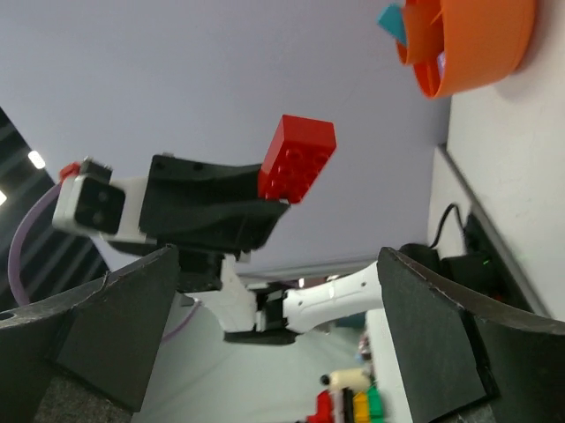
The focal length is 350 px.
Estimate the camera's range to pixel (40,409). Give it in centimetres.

About 7.1 centimetres.

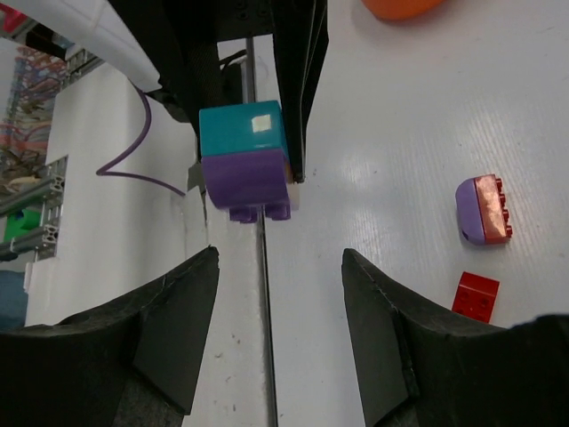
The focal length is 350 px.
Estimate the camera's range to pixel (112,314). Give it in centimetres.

About 7.8 centimetres.

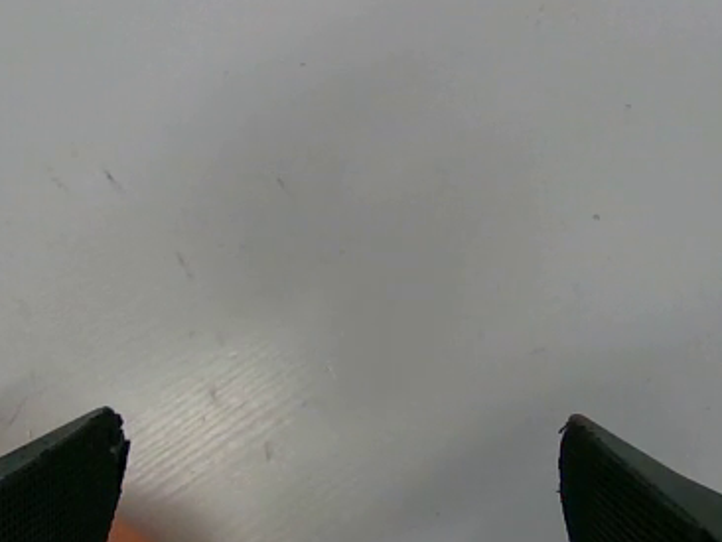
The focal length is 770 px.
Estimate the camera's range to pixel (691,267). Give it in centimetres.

About 39.8 centimetres.

